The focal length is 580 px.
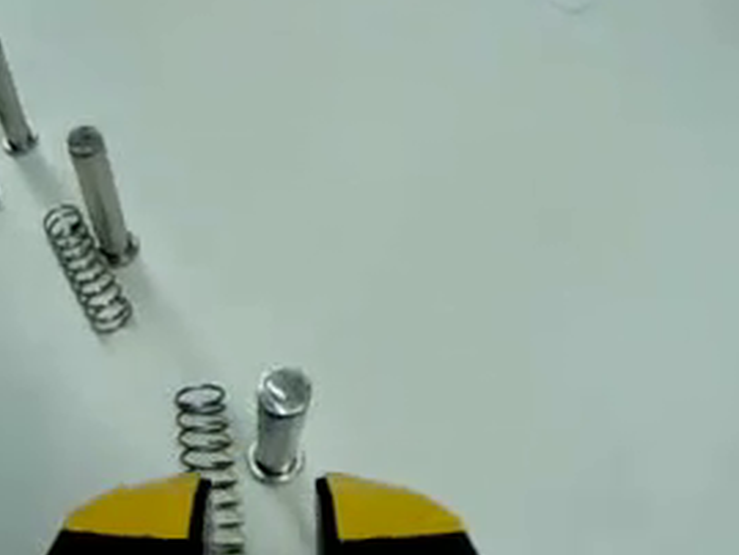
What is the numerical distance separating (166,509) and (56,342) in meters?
0.10

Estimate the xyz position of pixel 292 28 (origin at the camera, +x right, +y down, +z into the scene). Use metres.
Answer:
(-0.039, -0.136, 0.295)

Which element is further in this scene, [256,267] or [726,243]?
[726,243]

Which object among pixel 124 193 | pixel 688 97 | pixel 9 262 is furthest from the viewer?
pixel 688 97

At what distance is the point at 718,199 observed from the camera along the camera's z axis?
27.2 cm

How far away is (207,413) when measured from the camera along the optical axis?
17.1 cm

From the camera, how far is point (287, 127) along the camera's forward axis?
24.8 cm

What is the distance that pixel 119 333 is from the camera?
0.18m

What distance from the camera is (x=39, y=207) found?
0.20 m

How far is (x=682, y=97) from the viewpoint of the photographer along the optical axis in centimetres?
32.3

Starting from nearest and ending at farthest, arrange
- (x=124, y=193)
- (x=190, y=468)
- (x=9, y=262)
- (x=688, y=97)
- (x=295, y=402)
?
1. (x=295, y=402)
2. (x=190, y=468)
3. (x=9, y=262)
4. (x=124, y=193)
5. (x=688, y=97)

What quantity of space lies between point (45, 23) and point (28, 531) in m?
0.28

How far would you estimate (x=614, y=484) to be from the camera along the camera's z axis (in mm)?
178

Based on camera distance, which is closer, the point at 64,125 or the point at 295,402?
the point at 295,402

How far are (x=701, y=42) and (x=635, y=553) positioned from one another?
38.9 cm

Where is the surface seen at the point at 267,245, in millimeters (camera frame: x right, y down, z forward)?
(-37, -11, 211)

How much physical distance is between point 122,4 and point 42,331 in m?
0.22

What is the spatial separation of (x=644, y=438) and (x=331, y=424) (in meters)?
0.11

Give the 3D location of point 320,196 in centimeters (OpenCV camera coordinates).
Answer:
(-1.9, -3.2, 22.8)

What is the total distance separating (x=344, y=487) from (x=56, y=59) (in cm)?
26.7

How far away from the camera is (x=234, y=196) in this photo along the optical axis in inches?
8.73

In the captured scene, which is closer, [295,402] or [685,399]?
[295,402]

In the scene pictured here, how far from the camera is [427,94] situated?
0.28m
